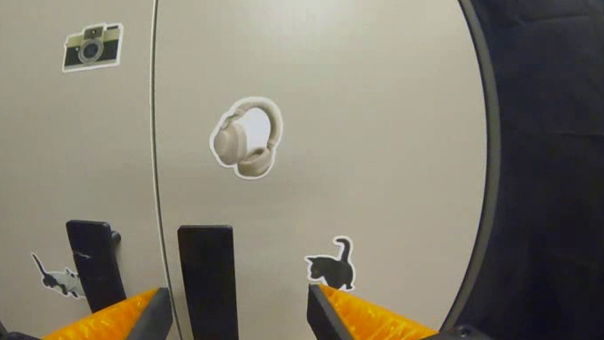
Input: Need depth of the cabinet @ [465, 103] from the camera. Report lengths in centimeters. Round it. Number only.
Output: 20
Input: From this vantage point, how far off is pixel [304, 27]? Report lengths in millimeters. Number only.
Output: 166
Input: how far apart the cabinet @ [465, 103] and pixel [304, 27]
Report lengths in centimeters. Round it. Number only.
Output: 14
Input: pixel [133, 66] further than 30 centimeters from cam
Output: no
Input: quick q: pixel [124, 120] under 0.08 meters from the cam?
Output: no
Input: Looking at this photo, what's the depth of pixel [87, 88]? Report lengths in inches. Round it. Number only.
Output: 6
